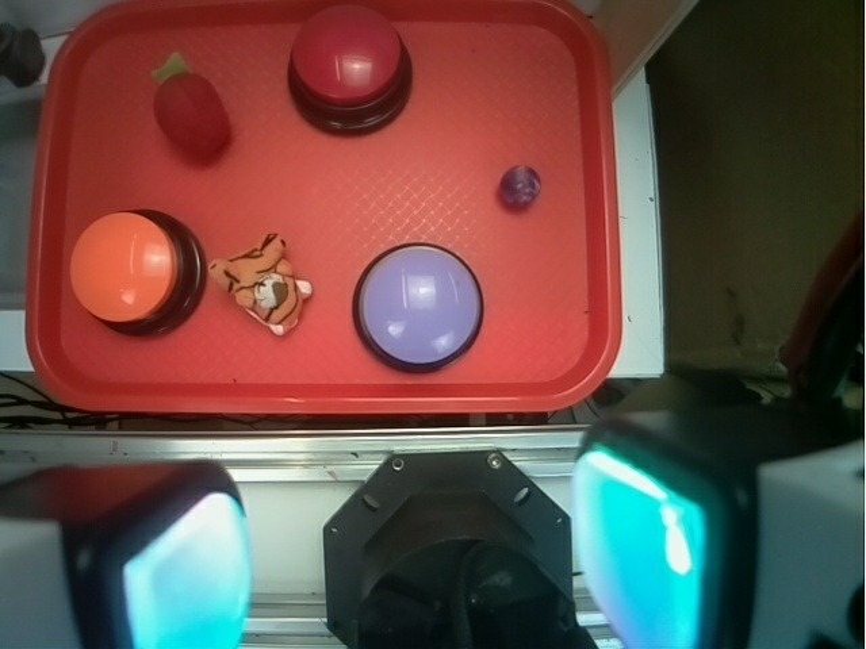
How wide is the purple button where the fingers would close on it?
About 8 cm.
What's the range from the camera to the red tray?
About 31 cm.
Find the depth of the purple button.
About 28 cm.
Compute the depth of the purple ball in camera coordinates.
About 29 cm.
